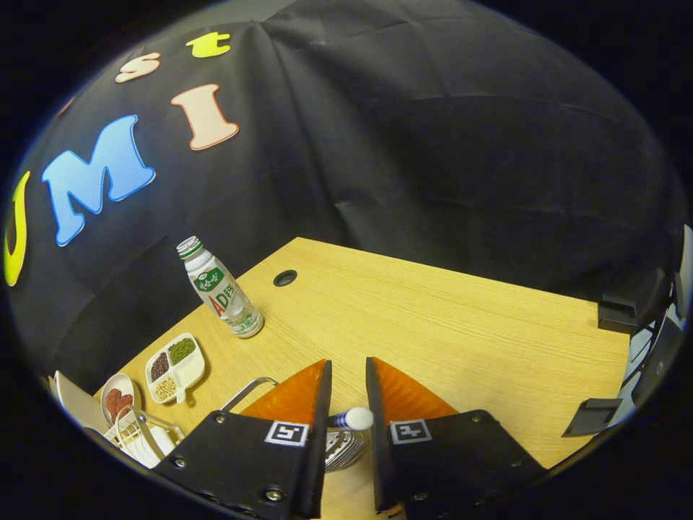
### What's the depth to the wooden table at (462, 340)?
25.3 cm

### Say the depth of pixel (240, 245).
69.5 cm

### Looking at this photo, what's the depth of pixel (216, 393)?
25.9 cm

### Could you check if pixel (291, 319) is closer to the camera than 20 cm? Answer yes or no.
no

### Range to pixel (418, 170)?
62.1 cm

